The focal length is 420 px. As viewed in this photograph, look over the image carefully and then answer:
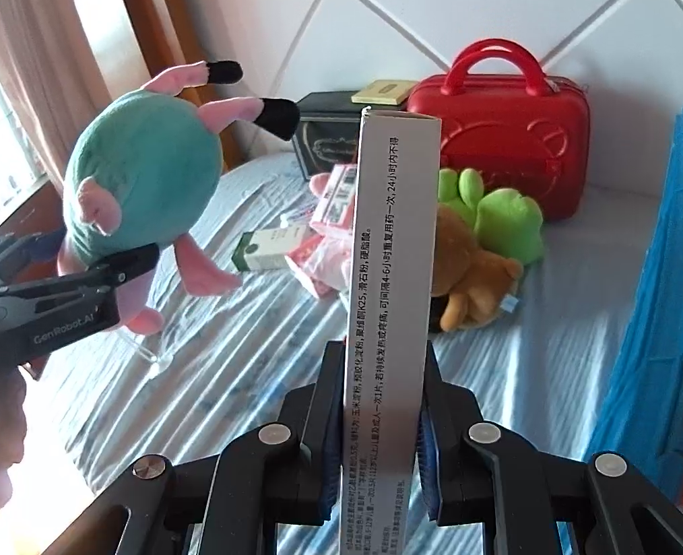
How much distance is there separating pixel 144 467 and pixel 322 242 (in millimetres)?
607

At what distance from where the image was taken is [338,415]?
0.303ft

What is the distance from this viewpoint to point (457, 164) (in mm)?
625

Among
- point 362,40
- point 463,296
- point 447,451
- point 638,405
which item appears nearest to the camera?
point 447,451

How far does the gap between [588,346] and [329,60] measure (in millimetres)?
755

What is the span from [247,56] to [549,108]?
74.2 centimetres

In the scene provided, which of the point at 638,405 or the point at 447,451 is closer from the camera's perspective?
the point at 447,451

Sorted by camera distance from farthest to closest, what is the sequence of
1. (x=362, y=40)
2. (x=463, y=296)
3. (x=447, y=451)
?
(x=362, y=40) → (x=463, y=296) → (x=447, y=451)

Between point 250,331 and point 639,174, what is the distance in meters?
0.77

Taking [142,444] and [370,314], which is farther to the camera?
[142,444]

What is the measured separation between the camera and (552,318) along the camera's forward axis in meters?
0.51

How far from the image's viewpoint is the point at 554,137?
0.53 metres

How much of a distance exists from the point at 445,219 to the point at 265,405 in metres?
0.35

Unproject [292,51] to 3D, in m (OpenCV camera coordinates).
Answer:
(-0.122, -0.510, 0.845)

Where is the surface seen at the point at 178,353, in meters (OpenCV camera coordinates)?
(-0.286, 0.137, 0.684)

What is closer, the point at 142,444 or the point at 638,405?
the point at 638,405

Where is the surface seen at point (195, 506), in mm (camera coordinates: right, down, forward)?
(-28, 44, 67)

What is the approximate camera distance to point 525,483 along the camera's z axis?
0.200 feet

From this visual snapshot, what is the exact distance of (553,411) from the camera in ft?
1.40

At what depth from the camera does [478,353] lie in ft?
1.69

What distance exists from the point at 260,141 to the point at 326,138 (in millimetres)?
366

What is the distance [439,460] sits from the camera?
7.4 centimetres

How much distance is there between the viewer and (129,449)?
57.5 centimetres
